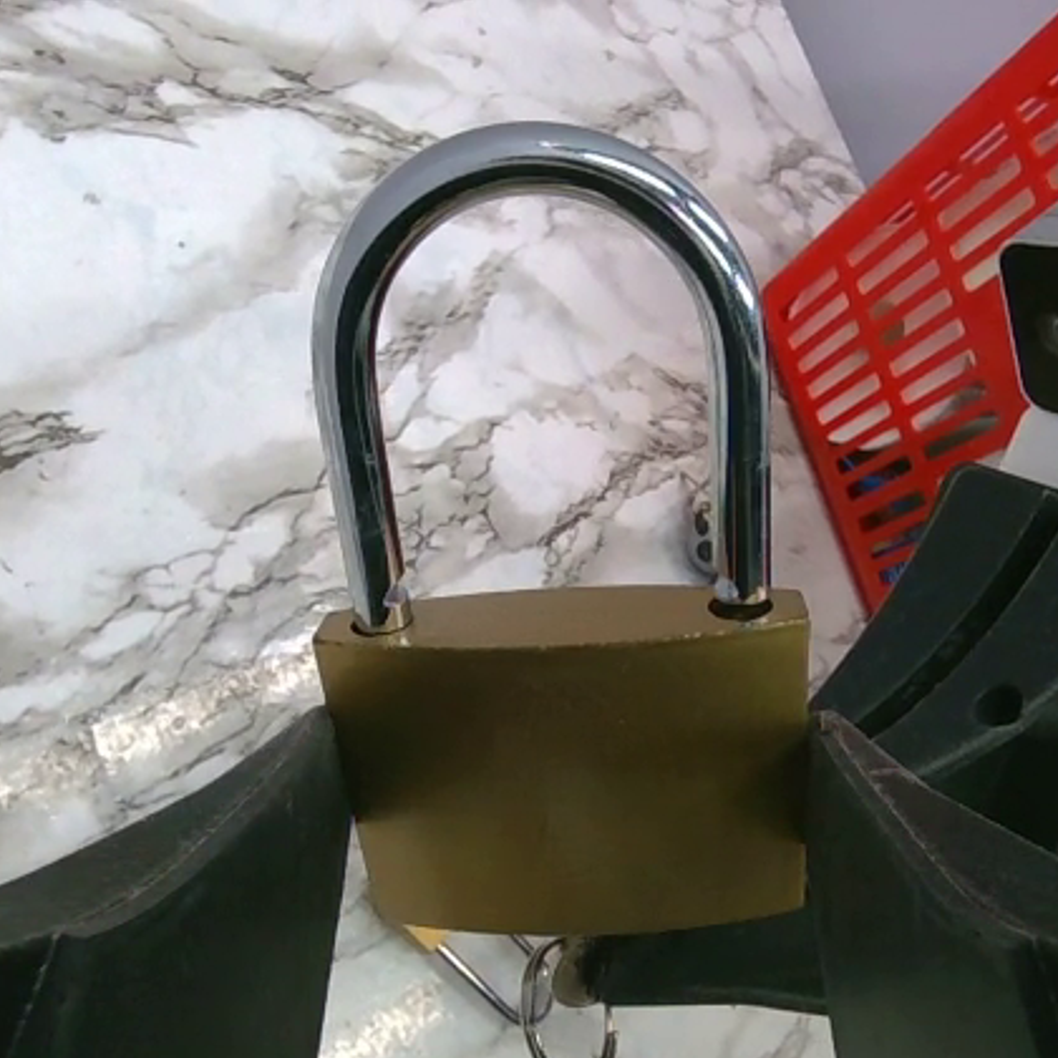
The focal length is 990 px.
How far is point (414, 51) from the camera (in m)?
0.423
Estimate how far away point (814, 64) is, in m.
0.699
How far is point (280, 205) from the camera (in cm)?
35.5
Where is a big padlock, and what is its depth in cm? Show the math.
Location: (575, 759)
Endpoints: (557, 126), (564, 932)
Size in pixels = √((564 − 557)² + (932 − 126)²) = 806 px
Physical size ≈ 10.8 cm
Depth = focal length × physical size ÷ size in pixels = 990 × 10.8 ÷ 806 = 13.3 cm
